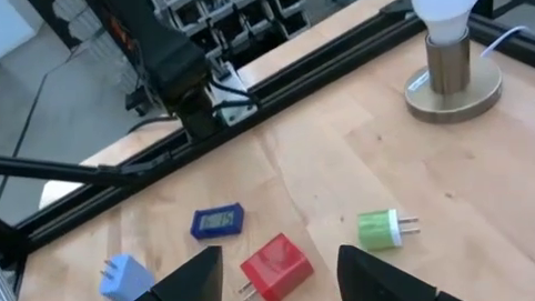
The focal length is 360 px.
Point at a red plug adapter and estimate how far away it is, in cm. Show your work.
Location: (276, 269)
Edge pixels: (254, 253), (287, 294)
Size in pixels = √((287 − 254)² + (294 − 253)²) = 53 px
Actual size ≈ 5.0 cm
Depth = focal length × actual size / size in pixels = 360 × 5.0 / 53 = 34.0 cm
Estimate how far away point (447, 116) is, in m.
0.39
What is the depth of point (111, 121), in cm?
267.1
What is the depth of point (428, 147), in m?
0.39
